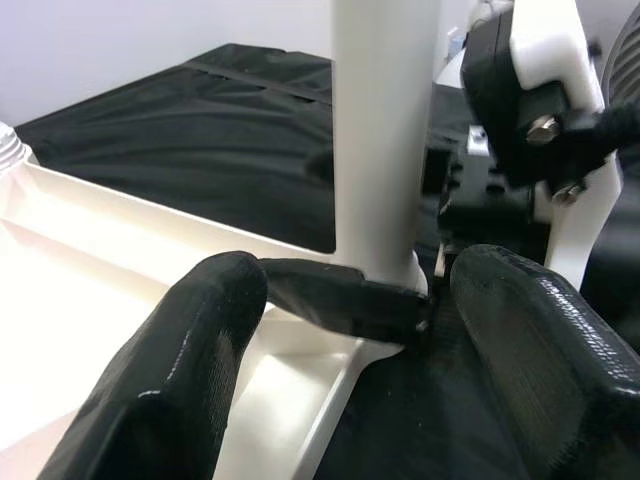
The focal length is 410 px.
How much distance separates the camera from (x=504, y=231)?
0.141m

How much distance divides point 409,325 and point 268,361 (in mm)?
87

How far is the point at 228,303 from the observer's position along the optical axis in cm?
7.4

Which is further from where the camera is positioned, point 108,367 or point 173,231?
point 173,231

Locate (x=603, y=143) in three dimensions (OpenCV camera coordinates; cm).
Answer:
(6.8, -2.3, 9.9)

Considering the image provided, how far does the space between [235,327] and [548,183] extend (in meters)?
0.092

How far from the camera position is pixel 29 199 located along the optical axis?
0.303m

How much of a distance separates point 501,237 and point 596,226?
3.0 centimetres

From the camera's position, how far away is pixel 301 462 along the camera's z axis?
6.12 inches

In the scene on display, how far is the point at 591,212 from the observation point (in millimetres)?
115

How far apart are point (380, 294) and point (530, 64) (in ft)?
0.241

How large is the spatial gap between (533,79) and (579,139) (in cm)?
1.9

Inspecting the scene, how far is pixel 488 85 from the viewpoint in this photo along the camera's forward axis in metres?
0.104

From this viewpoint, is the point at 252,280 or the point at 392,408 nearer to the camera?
the point at 252,280

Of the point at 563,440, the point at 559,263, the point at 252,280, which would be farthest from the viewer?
the point at 559,263

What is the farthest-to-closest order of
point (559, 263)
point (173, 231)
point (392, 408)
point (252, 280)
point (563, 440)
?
point (173, 231), point (392, 408), point (559, 263), point (252, 280), point (563, 440)

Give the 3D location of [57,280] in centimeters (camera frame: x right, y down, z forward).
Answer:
(-16.2, 2.5, 24.6)

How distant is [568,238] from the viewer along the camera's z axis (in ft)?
0.402

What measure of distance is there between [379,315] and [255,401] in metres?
0.084

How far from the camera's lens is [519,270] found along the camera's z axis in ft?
0.245

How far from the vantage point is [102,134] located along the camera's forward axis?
412 millimetres

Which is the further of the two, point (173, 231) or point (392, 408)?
point (173, 231)

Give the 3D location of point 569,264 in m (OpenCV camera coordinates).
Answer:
(0.077, 0.008, 0.127)
